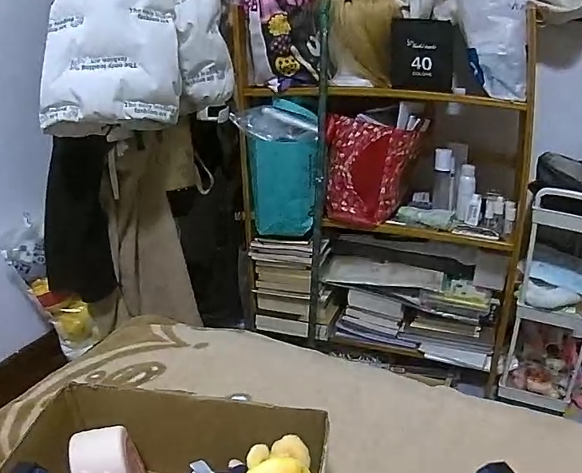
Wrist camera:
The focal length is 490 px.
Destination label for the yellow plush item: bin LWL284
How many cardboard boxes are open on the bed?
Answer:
One
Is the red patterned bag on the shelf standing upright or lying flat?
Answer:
It is standing upright.
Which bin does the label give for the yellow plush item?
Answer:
Bin LWL284
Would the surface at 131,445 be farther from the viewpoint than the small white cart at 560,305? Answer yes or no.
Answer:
No
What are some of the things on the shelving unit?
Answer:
Bags, bottles, books and papers
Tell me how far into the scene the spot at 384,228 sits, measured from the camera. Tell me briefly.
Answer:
Depth: 1185mm.
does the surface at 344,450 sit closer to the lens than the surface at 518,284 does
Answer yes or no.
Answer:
Yes
